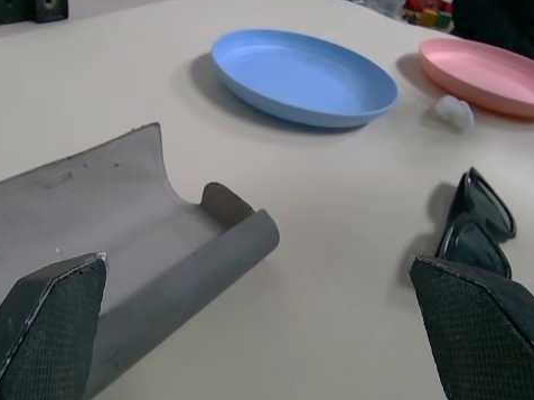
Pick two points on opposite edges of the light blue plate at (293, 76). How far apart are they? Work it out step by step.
Real size ~ 18.2 cm
Edges: (212, 54), (392, 103)
Apparent size = sqrt((392 - 212)**2 + (103 - 54)**2) = 187 px
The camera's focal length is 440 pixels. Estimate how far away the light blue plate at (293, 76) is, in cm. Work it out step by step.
Depth = focal length * real size / apparent size = 440 * 18.2 / 187 = 42.8 cm
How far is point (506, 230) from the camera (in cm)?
31.5
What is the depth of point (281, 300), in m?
0.241
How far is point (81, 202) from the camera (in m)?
0.247
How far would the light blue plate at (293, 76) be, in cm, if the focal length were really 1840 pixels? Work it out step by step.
Depth = focal length * real size / apparent size = 1840 * 18.2 / 187 = 179.1 cm
